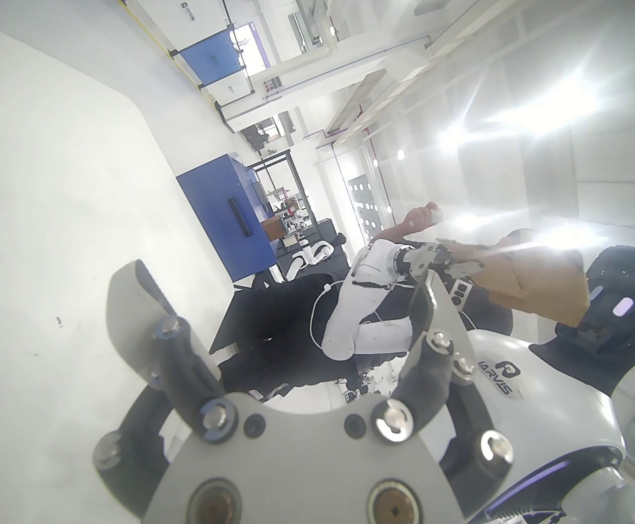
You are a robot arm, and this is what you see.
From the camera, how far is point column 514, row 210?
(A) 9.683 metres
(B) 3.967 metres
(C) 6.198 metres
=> B
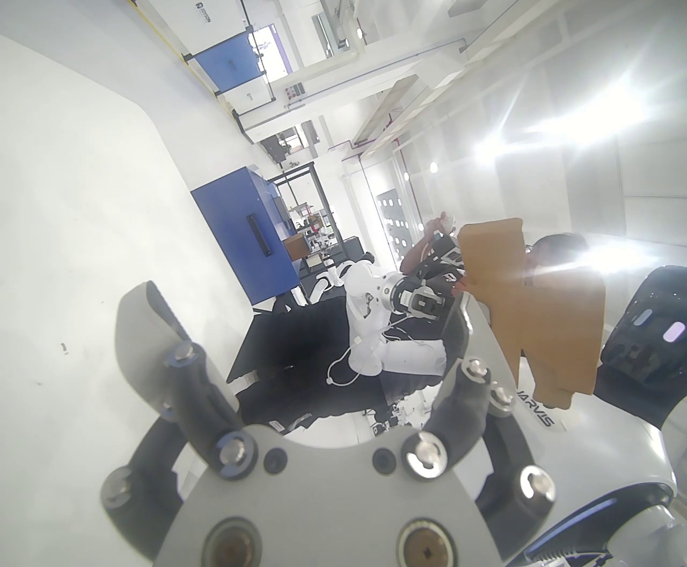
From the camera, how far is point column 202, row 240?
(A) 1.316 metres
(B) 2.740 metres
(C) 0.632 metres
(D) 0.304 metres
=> C
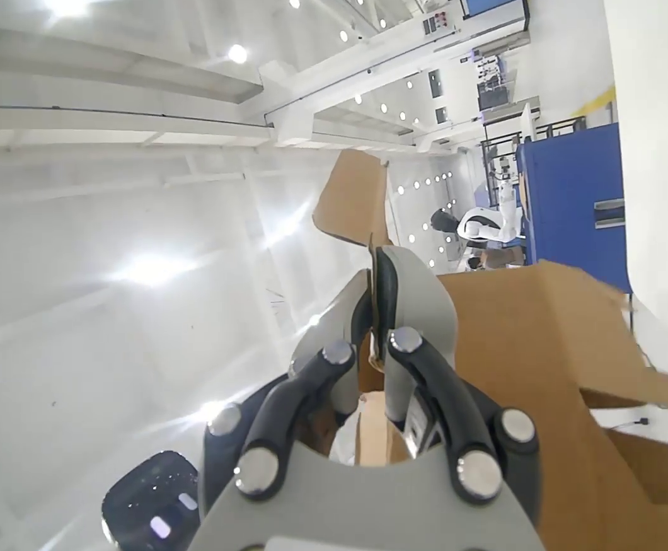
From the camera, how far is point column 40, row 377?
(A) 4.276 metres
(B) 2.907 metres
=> B
